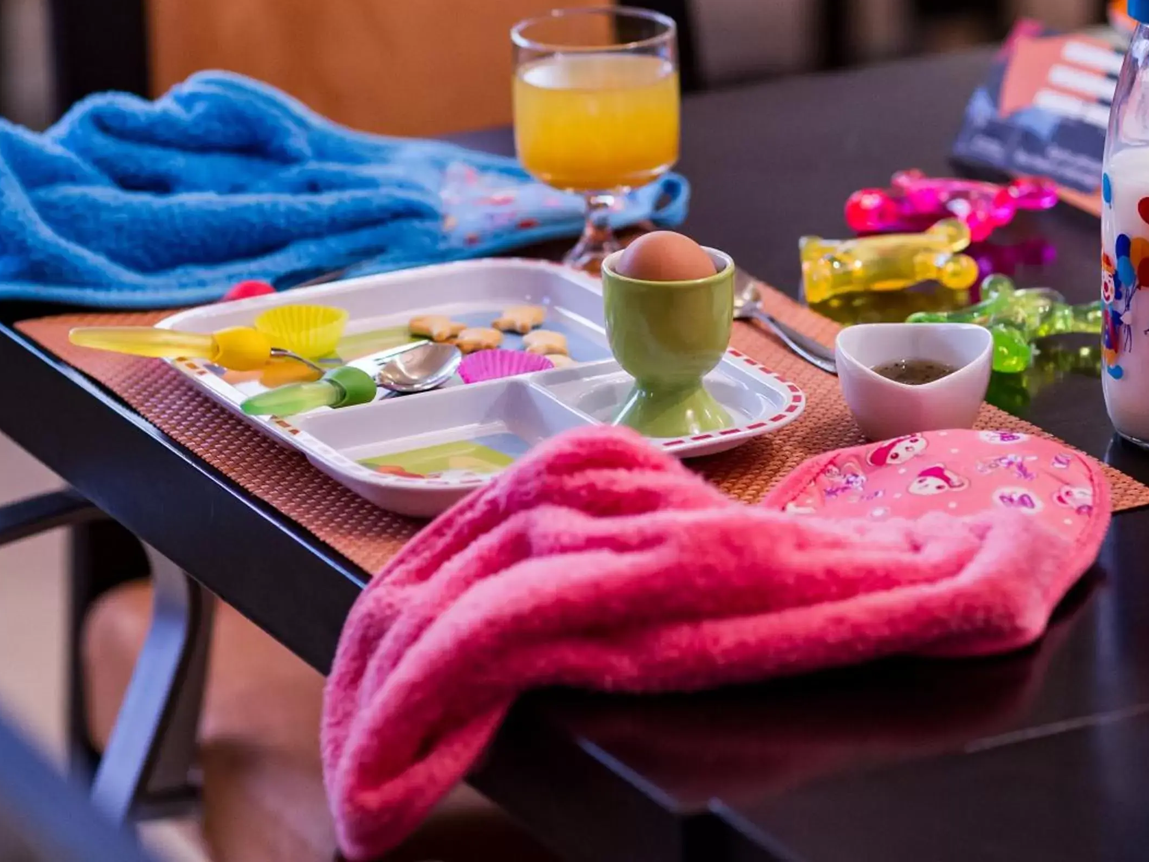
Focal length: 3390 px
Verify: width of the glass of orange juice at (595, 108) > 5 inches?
No.

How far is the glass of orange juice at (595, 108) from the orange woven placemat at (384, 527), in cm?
Looks like 35.2 centimetres.

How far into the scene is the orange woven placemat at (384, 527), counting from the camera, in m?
Its depth is about 1.265 metres.

